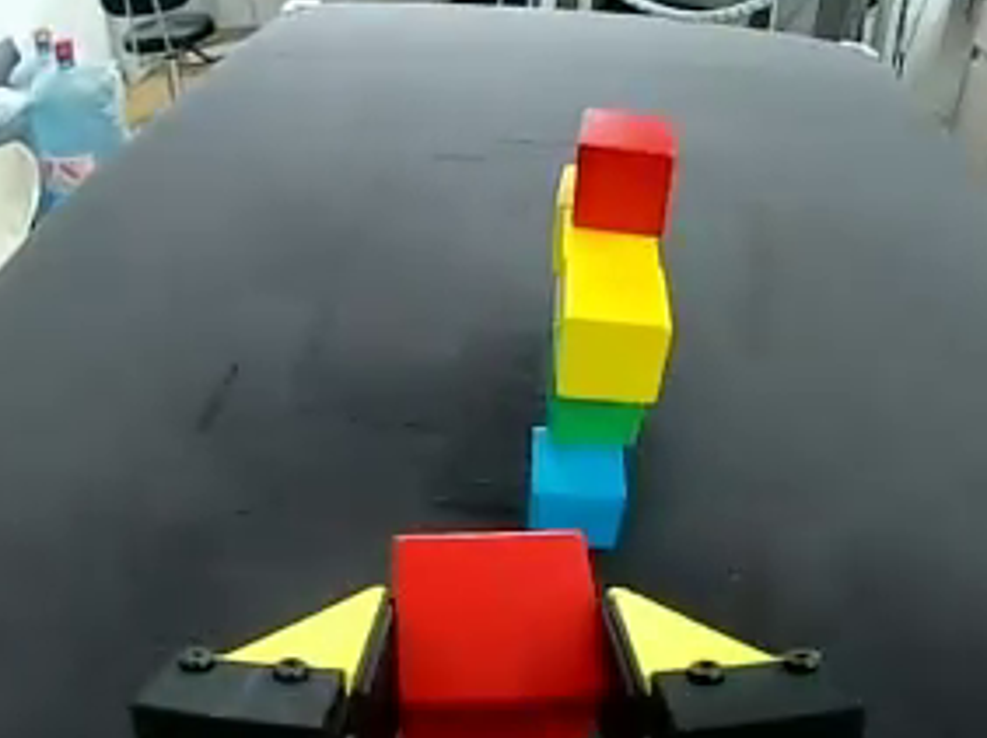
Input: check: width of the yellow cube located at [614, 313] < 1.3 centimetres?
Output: No
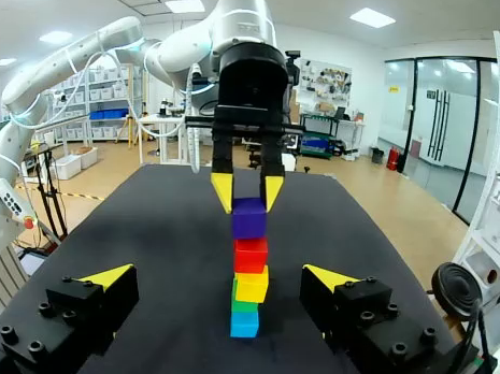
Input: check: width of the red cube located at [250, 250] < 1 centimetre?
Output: No
